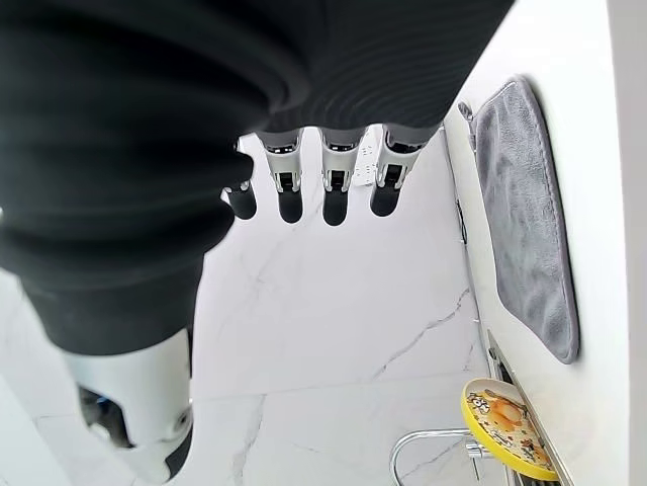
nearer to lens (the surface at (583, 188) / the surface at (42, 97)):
the surface at (42, 97)
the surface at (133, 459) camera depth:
2.8 in
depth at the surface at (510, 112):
12.0 in
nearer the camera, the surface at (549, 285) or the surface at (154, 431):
the surface at (154, 431)
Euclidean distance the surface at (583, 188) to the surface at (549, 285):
4.2 in
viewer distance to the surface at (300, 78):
2.5 in
